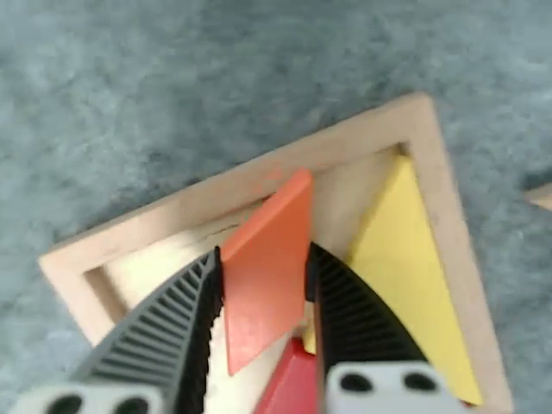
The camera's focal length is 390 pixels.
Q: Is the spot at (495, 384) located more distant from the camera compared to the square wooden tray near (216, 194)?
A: Yes.
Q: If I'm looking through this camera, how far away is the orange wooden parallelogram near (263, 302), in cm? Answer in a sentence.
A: From the lens, the orange wooden parallelogram near (263, 302) is about 12 cm away.
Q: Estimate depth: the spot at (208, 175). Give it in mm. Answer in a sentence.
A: The depth of the spot at (208, 175) is 120 mm.
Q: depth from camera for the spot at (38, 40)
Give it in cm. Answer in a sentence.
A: The depth of the spot at (38, 40) is 11 cm.
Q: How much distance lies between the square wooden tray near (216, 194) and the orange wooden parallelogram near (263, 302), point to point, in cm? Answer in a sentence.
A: The vector from the square wooden tray near (216, 194) to the orange wooden parallelogram near (263, 302) has a length of 4 cm.
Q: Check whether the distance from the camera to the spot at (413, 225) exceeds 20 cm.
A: No.
